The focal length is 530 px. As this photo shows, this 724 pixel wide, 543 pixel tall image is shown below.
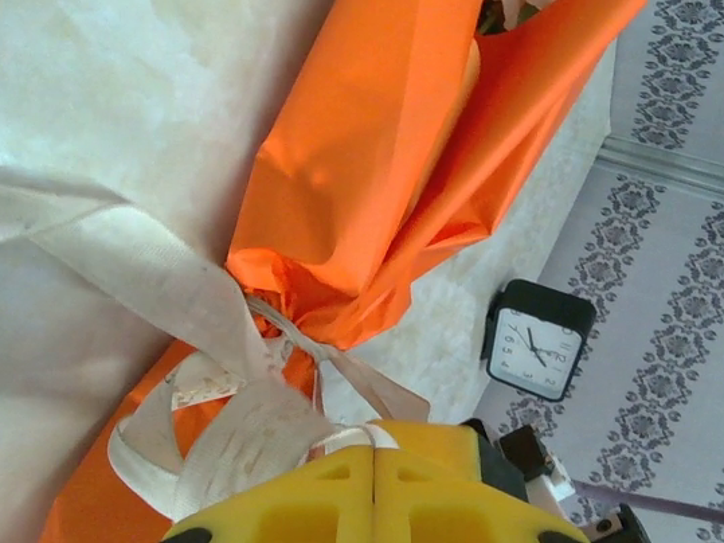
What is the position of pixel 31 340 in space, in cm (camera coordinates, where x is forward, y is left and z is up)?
(14.3, 9.0, -1.9)

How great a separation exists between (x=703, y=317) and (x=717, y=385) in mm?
91

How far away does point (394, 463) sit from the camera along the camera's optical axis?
8.3 cm

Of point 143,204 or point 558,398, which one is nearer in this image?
point 143,204

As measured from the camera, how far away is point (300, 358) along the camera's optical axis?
19.2 cm

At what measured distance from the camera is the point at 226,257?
0.632 feet

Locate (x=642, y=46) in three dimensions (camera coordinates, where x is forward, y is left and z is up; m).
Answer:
(0.601, -0.322, 0.258)

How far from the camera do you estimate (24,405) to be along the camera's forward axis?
0.149 metres

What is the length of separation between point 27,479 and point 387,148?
5.90 inches

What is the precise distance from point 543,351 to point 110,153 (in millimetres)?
524

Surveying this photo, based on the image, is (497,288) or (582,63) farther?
(497,288)

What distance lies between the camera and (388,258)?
0.188m

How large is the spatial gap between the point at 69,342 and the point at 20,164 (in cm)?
5.4

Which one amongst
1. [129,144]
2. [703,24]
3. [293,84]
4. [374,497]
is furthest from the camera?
[703,24]

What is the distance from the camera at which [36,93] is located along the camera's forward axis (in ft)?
0.400

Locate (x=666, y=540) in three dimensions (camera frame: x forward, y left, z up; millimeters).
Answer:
(648, -386, -340)

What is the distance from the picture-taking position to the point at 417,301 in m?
0.382

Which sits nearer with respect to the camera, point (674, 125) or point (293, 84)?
point (293, 84)

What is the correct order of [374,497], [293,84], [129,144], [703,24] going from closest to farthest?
[374,497], [129,144], [293,84], [703,24]

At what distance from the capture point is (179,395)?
155 mm

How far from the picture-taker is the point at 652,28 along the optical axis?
570 millimetres

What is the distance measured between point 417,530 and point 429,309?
0.344 metres
